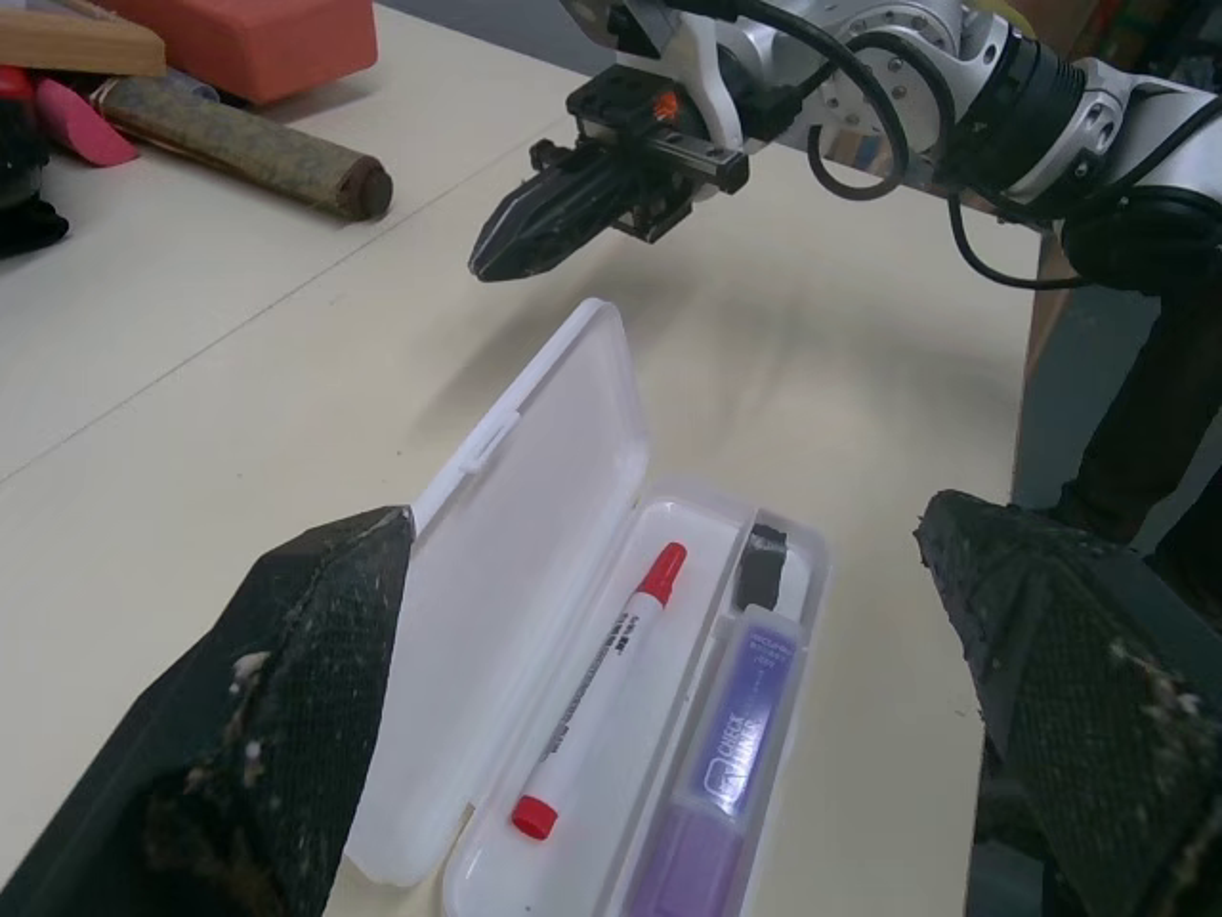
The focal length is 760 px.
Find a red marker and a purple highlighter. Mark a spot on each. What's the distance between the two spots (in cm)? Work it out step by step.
Red marker: at (558, 768), depth ≈ 24.7 cm
Purple highlighter: at (697, 841), depth ≈ 23.1 cm
Gap across the image ≈ 4.7 cm
Depth gap = 24.7 - 23.1 = 1.6 cm
Straight-line distance = sqrt(gap across the image^2 + depth gap^2) = sqrt(4.7^2 + 1.6^2) = 5.0 cm
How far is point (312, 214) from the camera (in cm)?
46.1
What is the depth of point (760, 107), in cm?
31.4
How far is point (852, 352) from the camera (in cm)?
44.2
